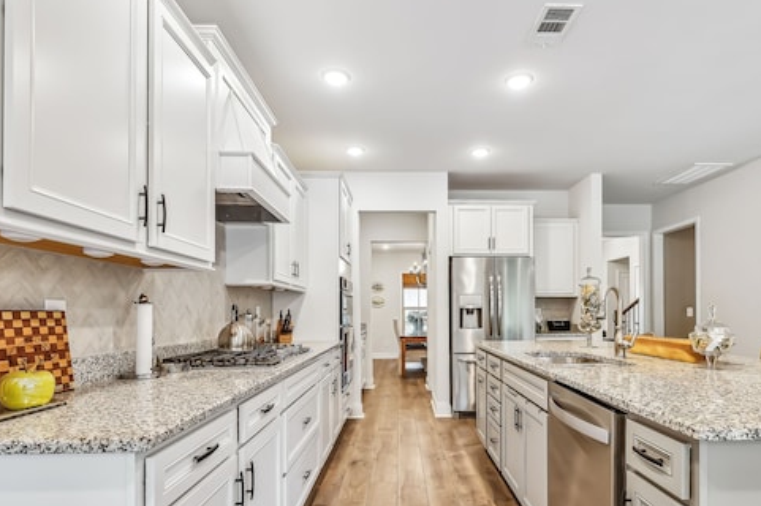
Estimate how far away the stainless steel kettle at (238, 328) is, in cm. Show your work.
Endpoints: (235, 304), (235, 352)
Actual span ~ 29.3 cm
Span in pixels = 352 - 304 = 48 px
Focal length ~ 440 px
Distance = focal length * actual span / span in pixels = 440 * 29.3 / 48 = 268.6 cm
